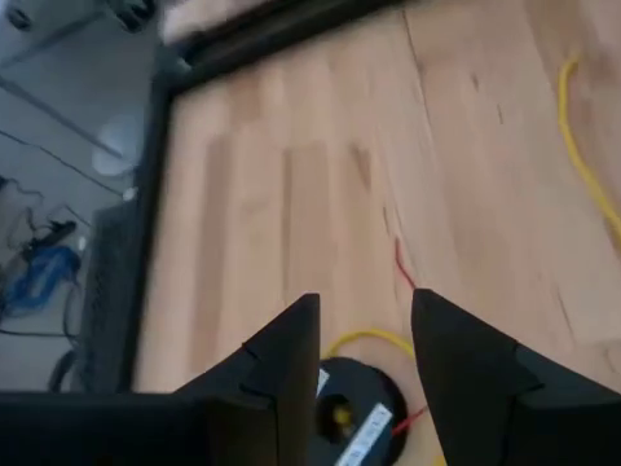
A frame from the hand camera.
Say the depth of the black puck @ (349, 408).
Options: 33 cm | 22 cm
22 cm
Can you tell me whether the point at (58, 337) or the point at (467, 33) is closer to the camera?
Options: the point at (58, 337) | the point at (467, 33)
the point at (467, 33)
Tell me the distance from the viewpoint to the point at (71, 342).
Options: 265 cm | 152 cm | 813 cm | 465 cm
152 cm
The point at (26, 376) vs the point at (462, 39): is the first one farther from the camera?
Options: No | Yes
Yes
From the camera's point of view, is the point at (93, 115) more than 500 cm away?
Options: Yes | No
No
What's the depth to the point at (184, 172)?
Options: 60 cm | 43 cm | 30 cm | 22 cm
43 cm
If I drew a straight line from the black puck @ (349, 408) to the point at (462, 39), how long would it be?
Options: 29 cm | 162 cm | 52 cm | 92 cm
29 cm
